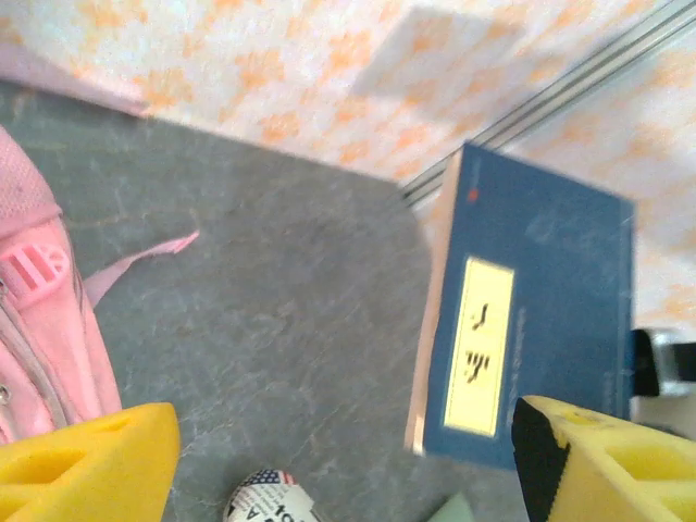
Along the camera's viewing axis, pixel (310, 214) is 0.546m out.
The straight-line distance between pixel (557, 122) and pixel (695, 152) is 0.180m.
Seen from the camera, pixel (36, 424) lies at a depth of 0.212m.
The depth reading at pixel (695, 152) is 0.542m.
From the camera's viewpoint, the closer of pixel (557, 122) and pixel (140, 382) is pixel (140, 382).
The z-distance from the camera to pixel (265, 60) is 0.420m.
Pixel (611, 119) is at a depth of 0.603m.
